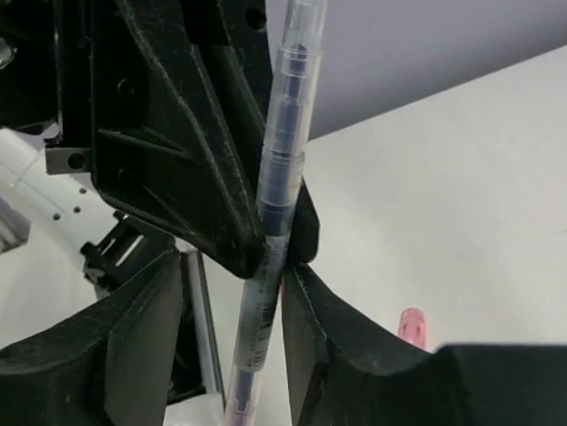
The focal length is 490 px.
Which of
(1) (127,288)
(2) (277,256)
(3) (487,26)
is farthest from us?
(3) (487,26)

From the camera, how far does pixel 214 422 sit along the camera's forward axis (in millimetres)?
451

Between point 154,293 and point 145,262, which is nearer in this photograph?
point 154,293

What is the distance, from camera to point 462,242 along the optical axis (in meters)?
0.53

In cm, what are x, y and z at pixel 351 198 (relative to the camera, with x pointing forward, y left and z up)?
(62.9, -8.4, 1.9)

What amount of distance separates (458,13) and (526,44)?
0.14 meters

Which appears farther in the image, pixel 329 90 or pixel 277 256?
pixel 329 90

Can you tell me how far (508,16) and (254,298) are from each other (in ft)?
2.55

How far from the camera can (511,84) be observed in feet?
2.33

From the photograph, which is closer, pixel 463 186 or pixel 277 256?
pixel 277 256

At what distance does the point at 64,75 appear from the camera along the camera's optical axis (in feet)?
0.54

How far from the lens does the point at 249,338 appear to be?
5.81 inches

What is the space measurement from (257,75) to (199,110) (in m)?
0.02

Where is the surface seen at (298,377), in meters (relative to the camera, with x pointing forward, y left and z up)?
(0.112, -0.003, -0.037)

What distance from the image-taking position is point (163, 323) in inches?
4.92

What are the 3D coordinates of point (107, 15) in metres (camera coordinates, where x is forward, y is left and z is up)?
(0.148, 0.055, 0.062)

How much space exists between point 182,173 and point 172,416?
38.7 cm

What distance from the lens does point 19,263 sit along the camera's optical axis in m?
0.71

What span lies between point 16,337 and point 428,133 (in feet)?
1.98

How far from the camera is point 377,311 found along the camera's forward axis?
501mm

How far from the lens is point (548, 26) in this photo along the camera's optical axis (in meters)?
0.78

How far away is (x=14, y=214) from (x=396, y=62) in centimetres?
64.0

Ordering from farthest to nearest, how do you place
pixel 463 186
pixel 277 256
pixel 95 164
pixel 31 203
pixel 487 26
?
pixel 487 26 → pixel 463 186 → pixel 31 203 → pixel 95 164 → pixel 277 256
